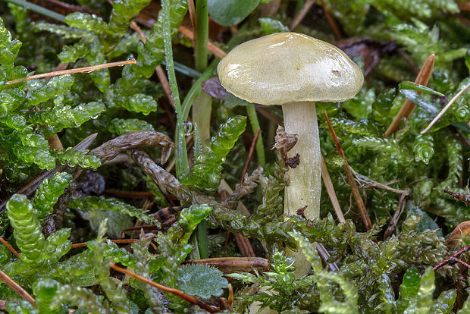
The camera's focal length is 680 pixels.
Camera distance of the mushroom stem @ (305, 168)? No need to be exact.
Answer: 13 cm
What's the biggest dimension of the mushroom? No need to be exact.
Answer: 4 cm
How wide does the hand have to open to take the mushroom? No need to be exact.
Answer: 2 cm
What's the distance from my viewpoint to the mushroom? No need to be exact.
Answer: 12 cm
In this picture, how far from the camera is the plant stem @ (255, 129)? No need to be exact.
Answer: 15 cm
